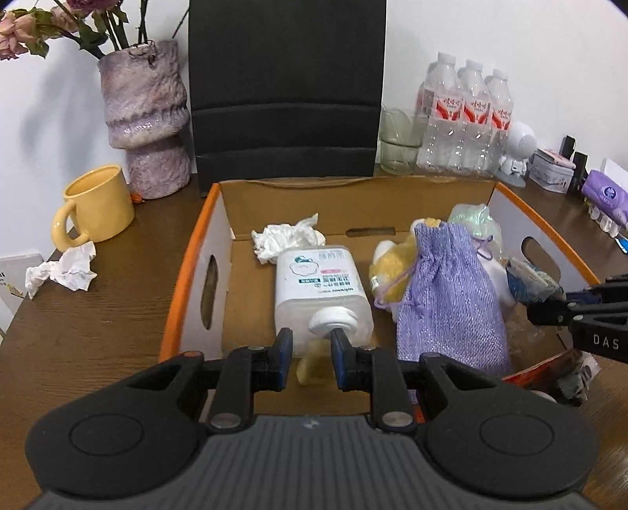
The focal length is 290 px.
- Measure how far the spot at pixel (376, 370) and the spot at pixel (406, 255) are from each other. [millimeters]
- 141 mm
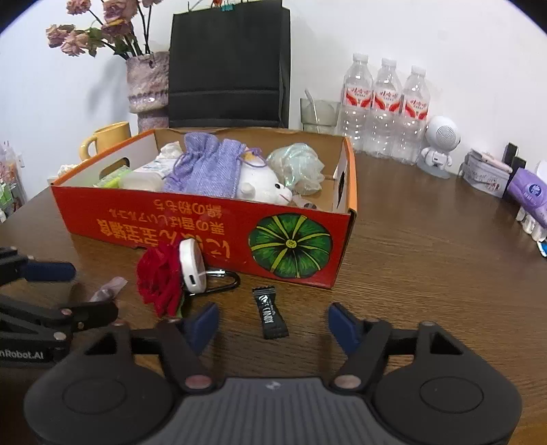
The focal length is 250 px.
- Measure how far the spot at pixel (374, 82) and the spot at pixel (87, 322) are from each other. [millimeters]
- 585 mm
